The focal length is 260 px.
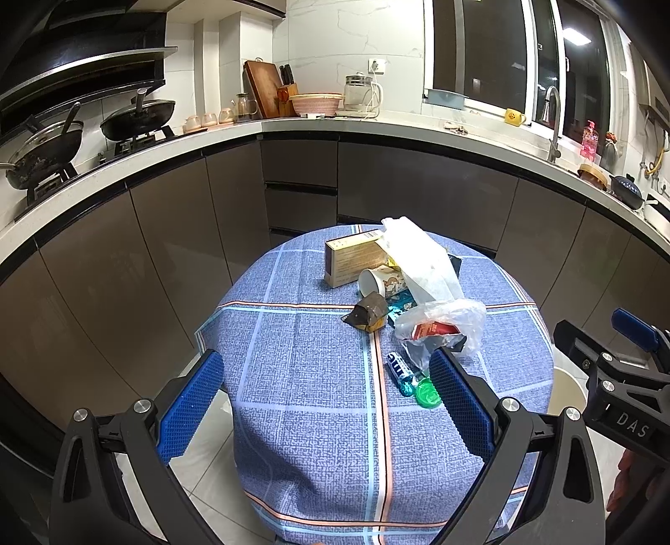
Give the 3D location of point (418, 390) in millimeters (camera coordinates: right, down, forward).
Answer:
(105, 127, 270)

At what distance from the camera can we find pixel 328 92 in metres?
1.190

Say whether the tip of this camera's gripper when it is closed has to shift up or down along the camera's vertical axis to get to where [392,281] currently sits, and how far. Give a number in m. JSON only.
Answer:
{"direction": "up", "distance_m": 0.036}

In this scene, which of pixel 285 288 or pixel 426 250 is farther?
pixel 285 288

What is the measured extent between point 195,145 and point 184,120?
2.409 feet

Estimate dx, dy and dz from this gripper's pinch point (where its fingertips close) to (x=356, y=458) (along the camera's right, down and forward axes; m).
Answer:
(0.027, 0.138, 0.077)

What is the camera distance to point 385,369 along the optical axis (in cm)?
29.8

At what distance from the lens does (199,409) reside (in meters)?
0.082

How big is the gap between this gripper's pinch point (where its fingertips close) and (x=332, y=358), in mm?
192

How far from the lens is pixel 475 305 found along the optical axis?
0.970 ft

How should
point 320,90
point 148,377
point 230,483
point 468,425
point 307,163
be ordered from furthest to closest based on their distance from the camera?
1. point 320,90
2. point 307,163
3. point 148,377
4. point 230,483
5. point 468,425

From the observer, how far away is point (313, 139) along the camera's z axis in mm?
886

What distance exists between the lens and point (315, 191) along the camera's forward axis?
1022 mm

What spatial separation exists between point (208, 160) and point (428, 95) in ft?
3.923

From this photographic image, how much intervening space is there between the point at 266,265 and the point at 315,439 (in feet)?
1.077

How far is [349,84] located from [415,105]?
1.235 feet

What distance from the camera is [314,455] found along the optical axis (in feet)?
0.693

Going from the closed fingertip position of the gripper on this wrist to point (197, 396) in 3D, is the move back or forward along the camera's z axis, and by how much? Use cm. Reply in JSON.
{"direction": "back", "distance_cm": 4.9}

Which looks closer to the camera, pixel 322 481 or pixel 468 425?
pixel 468 425

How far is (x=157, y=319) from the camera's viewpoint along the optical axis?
69.3 cm

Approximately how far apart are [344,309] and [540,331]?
348 millimetres

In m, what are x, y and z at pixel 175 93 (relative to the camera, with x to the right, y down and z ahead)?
(-0.824, -1.010, 0.914)

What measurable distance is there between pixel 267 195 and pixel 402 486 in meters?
1.159

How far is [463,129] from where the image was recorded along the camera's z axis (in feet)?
3.254

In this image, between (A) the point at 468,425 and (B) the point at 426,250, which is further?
(B) the point at 426,250

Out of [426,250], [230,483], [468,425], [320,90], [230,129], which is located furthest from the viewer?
[320,90]

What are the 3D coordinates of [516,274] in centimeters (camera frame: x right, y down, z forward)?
(78.1, -3.1, 86.3)
